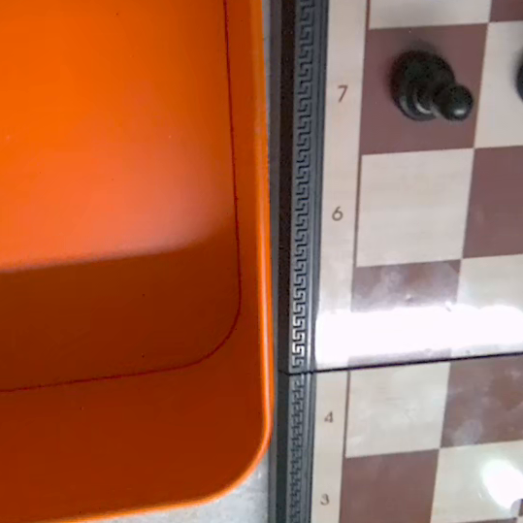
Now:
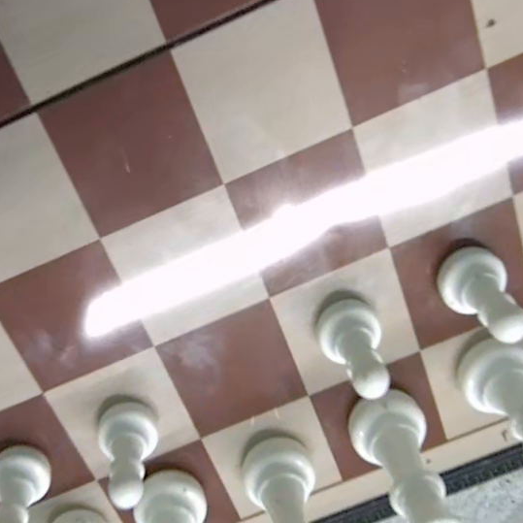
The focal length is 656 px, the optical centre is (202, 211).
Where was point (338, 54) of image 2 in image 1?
out of view
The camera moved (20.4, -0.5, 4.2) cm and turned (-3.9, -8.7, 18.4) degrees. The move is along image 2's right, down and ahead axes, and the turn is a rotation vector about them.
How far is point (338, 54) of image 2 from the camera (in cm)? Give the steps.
Match in image 1: out of view, so can't triangulate
Estimated depth ≈ 14.0 cm
